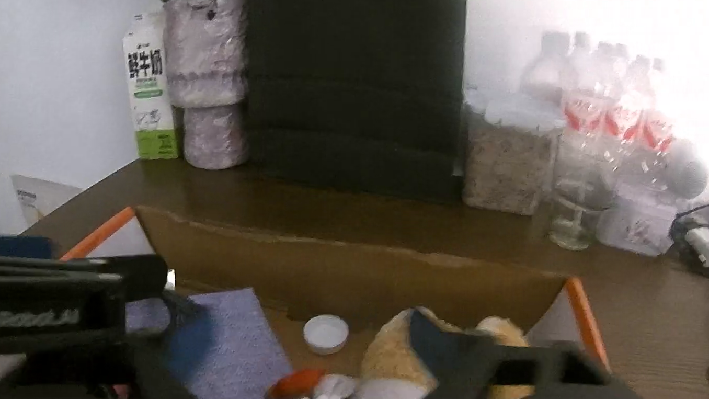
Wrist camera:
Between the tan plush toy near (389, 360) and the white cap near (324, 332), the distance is 8.0 cm.
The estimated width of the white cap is 3.2 cm.
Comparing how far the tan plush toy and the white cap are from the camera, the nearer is the tan plush toy.
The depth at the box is 25.6 cm.
